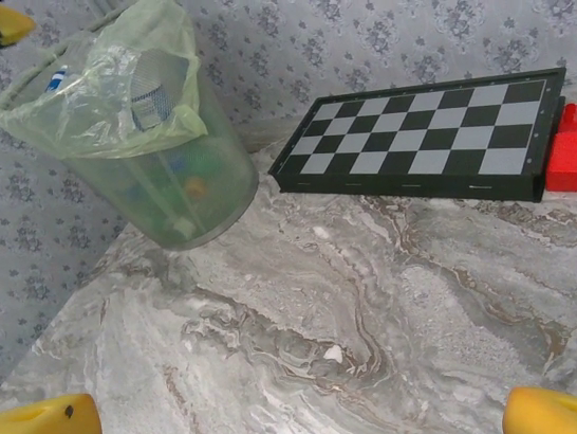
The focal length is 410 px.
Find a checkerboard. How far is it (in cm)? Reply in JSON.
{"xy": [472, 129], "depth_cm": 48.6}
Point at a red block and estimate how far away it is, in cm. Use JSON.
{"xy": [562, 177], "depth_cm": 41.5}
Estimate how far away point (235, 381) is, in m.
0.458
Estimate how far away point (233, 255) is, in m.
0.597
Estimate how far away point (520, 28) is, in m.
0.520
